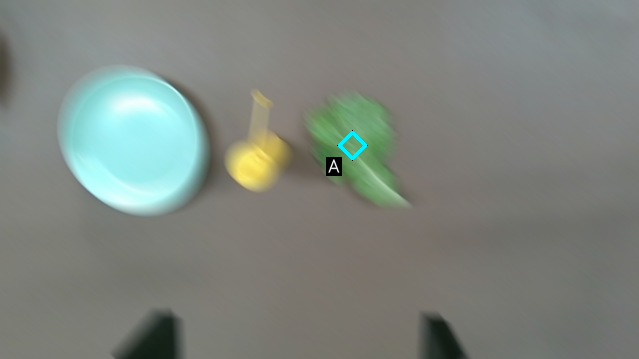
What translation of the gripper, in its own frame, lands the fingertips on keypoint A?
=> Looks like 1.7 inches to the right, 1.9 inches up and 17.1 inches forward.
